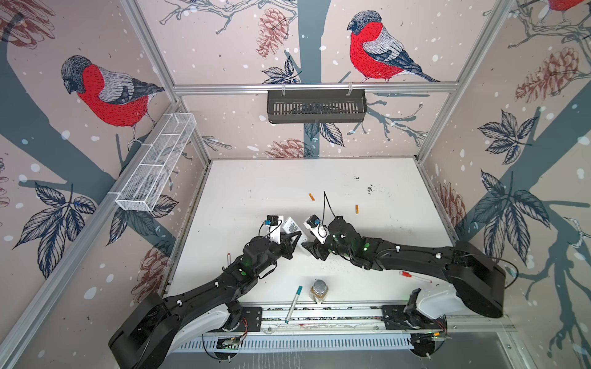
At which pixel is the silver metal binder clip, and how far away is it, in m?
(319, 288), 0.707 m
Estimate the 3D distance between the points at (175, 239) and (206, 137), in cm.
53.0
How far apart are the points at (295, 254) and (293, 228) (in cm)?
18.0
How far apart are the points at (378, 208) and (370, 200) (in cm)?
5.5
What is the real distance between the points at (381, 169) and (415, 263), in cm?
74.4
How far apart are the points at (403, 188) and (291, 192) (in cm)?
55.6
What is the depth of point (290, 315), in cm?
75.6
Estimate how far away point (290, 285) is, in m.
0.829
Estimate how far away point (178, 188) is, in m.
1.040
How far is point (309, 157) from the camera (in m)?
1.295
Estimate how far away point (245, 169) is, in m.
1.223
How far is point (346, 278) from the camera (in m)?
0.843
